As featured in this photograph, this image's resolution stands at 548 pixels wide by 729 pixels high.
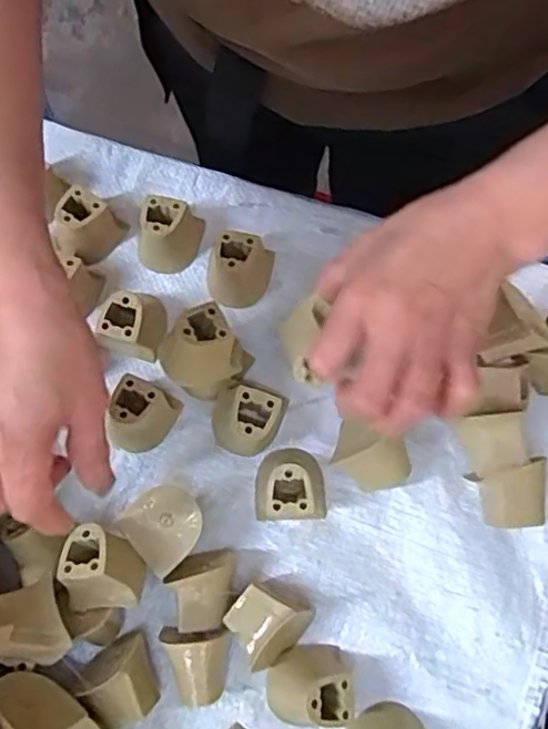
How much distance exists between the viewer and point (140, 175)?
1.609 ft

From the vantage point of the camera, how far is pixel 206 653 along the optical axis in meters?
0.384

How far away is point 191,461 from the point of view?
44.1 cm

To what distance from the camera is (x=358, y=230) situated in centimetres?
47.5

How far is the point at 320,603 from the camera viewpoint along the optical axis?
42.0 centimetres

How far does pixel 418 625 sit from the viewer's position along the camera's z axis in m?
0.412

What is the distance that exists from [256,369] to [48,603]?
193 millimetres

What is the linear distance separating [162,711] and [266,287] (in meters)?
0.277

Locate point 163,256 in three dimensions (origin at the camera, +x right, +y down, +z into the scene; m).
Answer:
(-0.077, -0.074, 0.464)

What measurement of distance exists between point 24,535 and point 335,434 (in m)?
0.199

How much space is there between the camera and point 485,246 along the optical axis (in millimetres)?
325

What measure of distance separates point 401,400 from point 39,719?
0.262 metres

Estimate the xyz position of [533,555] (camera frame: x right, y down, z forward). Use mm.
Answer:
(160, 119, 423)

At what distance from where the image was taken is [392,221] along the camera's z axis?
0.352 metres

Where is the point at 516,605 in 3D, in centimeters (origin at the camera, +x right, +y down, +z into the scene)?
(14.6, 14.6, 41.1)

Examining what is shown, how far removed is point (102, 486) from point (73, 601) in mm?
82

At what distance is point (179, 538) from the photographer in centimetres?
39.4
